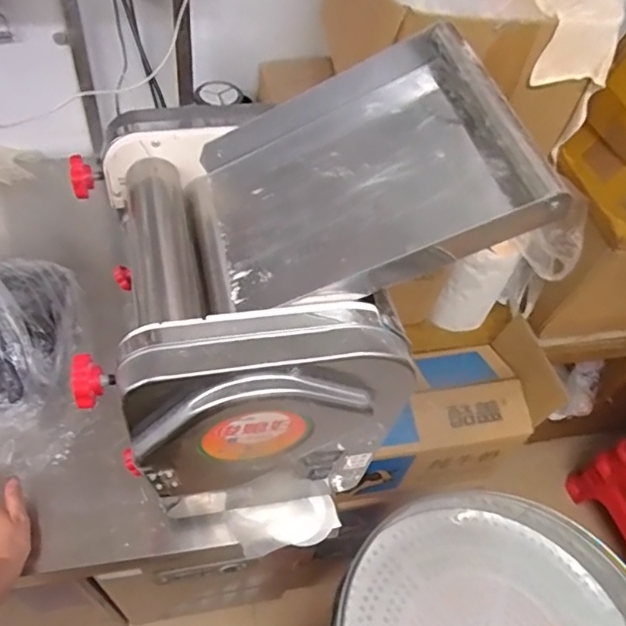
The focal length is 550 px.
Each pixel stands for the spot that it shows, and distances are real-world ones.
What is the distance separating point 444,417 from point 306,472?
449 millimetres

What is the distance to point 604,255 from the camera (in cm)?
97.9

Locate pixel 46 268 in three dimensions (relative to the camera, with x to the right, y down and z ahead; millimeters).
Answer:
(-405, -64, 814)

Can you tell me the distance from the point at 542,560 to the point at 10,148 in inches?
47.78

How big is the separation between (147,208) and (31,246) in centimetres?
50.1

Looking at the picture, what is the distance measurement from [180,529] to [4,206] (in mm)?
687

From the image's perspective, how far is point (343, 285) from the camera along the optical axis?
0.460 meters

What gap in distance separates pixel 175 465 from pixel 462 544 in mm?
665

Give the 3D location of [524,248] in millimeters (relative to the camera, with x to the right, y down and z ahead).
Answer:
(350, -101, 987)

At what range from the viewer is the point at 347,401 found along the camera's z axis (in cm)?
47.3

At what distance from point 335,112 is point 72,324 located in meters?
0.471

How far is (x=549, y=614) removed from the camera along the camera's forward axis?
900 mm

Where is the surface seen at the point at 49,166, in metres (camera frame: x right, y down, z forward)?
(-0.497, -0.270, 1.031)

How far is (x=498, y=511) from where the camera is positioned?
100.4 cm

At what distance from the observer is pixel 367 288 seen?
1.556 feet

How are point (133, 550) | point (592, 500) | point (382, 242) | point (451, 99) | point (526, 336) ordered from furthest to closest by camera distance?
point (592, 500) > point (526, 336) > point (133, 550) > point (451, 99) > point (382, 242)

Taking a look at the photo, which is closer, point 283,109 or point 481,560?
point 283,109

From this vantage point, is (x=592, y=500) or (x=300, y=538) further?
(x=592, y=500)

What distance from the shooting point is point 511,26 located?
0.645 metres

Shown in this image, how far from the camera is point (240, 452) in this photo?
49.1cm

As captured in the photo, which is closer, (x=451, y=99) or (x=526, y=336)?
(x=451, y=99)

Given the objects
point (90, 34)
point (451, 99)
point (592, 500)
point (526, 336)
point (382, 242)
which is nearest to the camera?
point (382, 242)

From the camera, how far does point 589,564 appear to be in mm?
967
